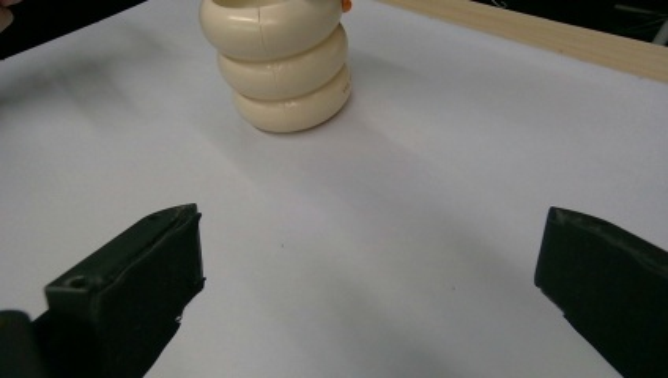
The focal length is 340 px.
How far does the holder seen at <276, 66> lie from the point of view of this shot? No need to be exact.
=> About 23 cm.
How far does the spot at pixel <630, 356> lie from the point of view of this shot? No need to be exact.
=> About 6 cm.
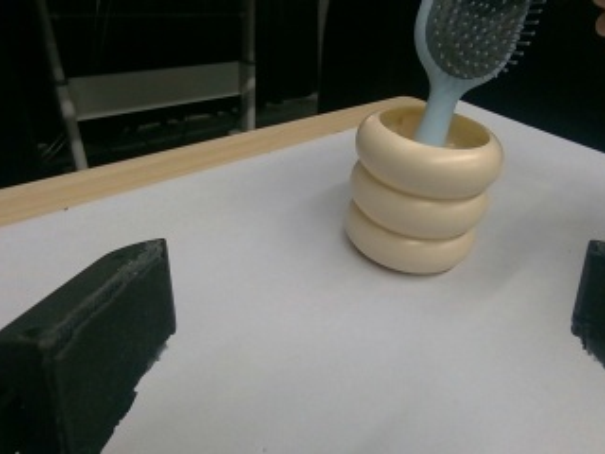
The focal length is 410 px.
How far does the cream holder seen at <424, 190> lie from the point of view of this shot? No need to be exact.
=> About 25 cm.
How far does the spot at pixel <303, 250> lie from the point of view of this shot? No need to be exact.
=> About 32 cm.
